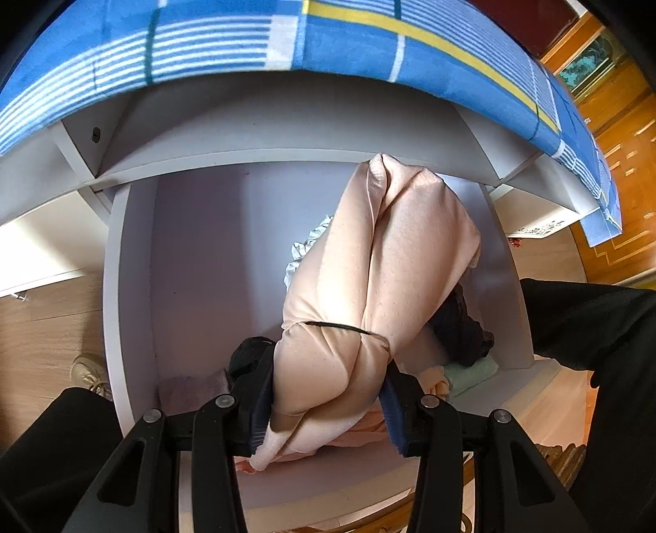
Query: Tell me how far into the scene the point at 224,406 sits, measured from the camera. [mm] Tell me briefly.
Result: The scene depth at the point at 224,406 is 71 millimetres.
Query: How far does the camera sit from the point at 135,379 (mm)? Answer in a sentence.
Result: Measured from the camera, the point at 135,379 is 136 millimetres away.
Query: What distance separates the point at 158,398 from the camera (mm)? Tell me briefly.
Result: The scene depth at the point at 158,398 is 166 millimetres.
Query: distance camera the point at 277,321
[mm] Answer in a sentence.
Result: Along the camera's viewing axis, the point at 277,321 is 224 millimetres out.
